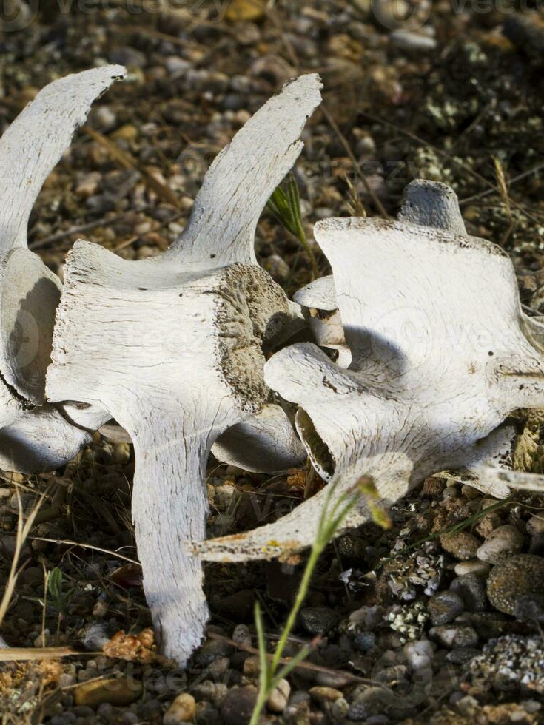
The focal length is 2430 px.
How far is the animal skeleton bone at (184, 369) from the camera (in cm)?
51.1
